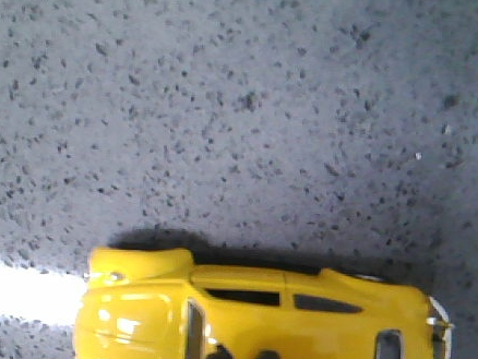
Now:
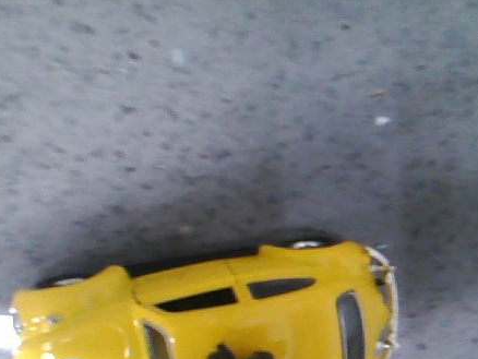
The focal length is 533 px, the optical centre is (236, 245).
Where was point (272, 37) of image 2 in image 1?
out of view
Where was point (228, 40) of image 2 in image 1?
out of view
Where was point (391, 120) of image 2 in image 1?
out of view
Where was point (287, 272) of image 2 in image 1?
moved
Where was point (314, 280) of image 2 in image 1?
moved
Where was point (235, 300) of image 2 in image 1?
moved
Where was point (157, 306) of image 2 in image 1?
moved
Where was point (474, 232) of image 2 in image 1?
out of view
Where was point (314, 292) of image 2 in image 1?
moved
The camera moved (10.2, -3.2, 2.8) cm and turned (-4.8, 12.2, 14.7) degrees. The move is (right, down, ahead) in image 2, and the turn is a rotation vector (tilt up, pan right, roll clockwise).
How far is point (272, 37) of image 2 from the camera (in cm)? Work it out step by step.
Same point in image 1: out of view, so can't triangulate
Depth ≈ 15.4 cm
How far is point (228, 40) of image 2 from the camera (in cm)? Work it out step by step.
Same point in image 1: out of view, so can't triangulate
Depth ≈ 15.1 cm
